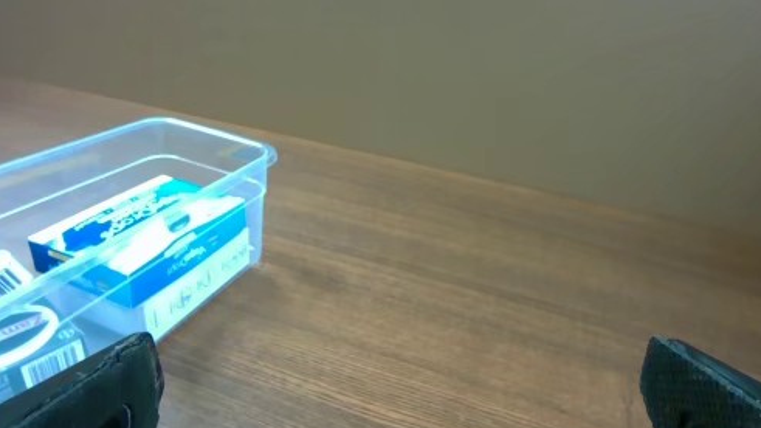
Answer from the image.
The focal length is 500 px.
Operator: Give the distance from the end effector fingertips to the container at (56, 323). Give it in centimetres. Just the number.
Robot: 26.0
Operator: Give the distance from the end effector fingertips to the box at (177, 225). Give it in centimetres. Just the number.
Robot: 28.4
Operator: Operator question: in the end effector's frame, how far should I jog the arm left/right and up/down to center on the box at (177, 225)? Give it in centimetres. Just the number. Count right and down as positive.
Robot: [-15.9, 9.6]
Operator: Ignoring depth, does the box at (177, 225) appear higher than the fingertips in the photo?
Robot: yes
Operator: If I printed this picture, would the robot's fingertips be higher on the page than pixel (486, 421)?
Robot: yes
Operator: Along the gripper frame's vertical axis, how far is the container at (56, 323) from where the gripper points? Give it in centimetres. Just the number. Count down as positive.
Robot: 11.0
